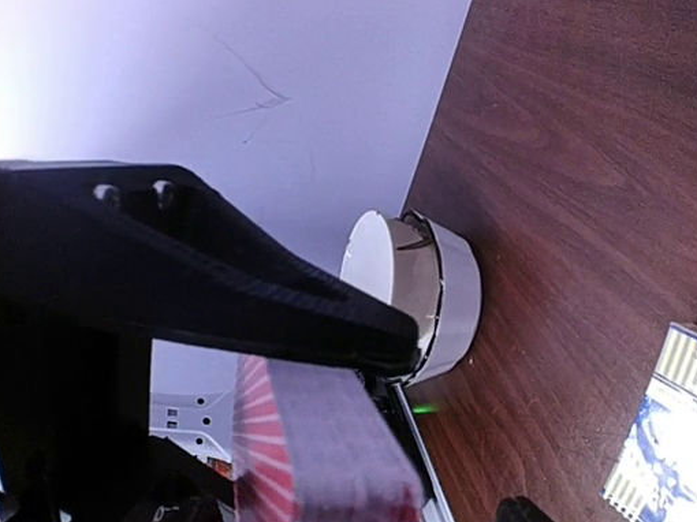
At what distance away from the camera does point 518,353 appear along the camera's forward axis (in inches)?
11.41

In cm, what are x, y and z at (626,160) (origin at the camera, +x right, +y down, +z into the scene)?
(15.0, -5.6, 21.7)

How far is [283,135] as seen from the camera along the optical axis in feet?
1.599

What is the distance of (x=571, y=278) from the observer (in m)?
0.251

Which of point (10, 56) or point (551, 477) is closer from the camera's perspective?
point (551, 477)

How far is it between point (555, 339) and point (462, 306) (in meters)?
0.080

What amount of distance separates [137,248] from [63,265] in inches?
0.53

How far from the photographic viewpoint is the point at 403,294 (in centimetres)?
31.8

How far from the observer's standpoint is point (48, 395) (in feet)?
0.284

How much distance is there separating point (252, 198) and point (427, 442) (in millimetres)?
323

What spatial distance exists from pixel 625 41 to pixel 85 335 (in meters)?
0.291

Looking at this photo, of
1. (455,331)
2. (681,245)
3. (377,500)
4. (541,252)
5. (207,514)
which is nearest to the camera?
(377,500)

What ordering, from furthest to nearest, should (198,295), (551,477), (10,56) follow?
(10,56)
(551,477)
(198,295)

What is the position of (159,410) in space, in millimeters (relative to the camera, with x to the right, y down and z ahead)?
(-161, 126, 358)

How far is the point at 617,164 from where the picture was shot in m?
0.224

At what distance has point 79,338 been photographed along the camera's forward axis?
97 mm

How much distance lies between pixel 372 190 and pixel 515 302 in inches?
10.70

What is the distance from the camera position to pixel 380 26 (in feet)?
1.421

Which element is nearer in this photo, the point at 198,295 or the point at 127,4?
the point at 198,295

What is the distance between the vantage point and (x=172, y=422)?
35.4 cm

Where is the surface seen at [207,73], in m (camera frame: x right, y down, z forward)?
(-0.145, -0.195, 0.438)

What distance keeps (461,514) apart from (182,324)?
330 millimetres

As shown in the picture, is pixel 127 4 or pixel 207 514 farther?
pixel 127 4
